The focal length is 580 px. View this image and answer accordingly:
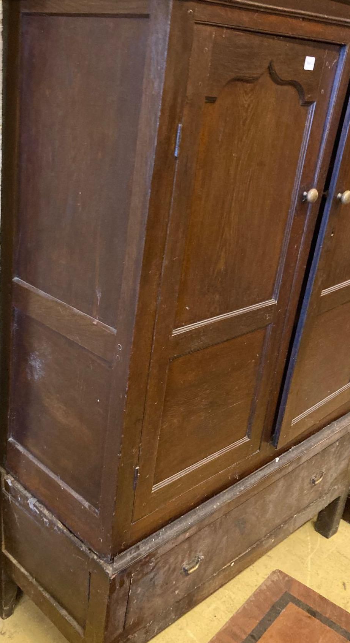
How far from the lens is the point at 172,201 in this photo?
3.28ft

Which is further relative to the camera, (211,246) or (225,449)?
(225,449)

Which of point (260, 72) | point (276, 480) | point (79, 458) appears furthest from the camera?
point (276, 480)

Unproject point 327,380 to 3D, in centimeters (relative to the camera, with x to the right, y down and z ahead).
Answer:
(45, 17, 170)

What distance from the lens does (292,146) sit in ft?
3.93

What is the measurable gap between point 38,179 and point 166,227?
353 millimetres

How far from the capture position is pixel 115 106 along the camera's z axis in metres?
1.01

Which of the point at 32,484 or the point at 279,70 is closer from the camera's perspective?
the point at 279,70

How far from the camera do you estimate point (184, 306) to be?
114cm

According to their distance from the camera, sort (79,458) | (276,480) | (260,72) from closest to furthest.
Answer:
(260,72) < (79,458) < (276,480)

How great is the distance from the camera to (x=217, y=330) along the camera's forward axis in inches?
48.3

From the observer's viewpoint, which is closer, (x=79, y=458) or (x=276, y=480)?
(x=79, y=458)

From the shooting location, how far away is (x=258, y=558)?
69.0 inches

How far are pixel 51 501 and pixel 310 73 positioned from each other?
1.11 meters

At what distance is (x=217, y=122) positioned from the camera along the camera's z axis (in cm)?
103

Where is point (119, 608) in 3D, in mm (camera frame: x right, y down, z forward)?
(-122, 634, 1289)

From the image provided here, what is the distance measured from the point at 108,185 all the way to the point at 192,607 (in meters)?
1.13

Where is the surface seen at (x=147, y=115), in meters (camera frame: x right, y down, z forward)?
(-0.05, -0.34, 0.94)

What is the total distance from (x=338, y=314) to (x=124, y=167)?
84cm

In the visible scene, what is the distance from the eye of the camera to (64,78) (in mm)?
1092

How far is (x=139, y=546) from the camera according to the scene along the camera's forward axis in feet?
4.24

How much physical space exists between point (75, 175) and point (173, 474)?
0.69 meters

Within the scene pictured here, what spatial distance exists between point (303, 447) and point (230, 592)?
542mm
